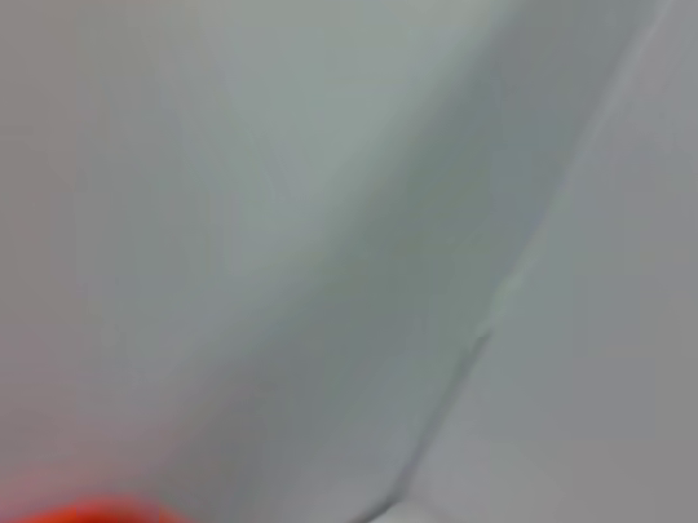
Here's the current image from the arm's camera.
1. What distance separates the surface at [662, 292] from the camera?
738 mm.
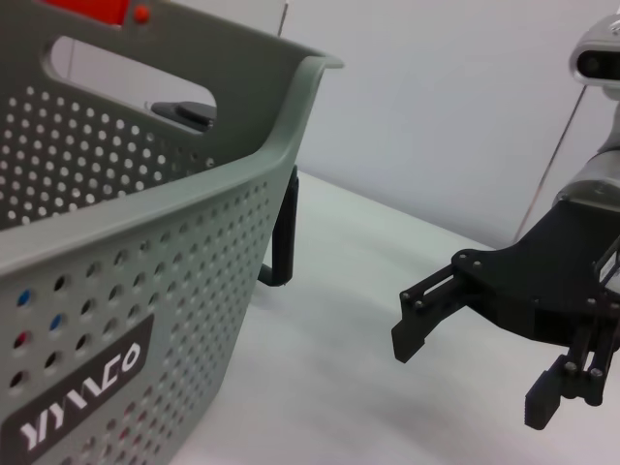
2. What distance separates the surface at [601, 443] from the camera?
400 mm.
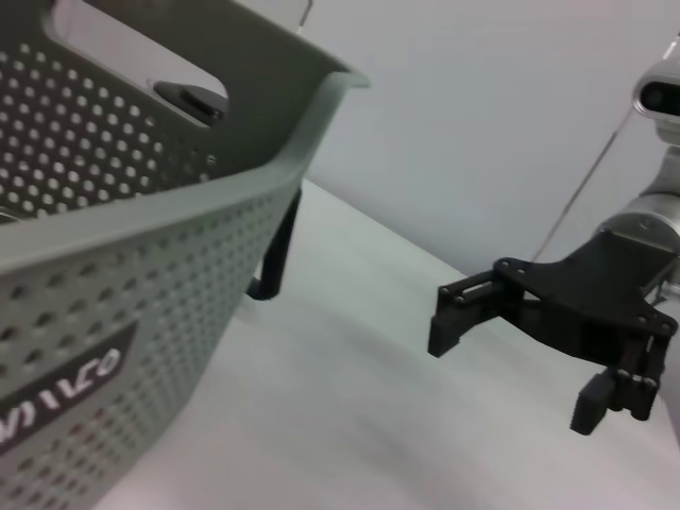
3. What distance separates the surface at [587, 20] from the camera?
703 mm.
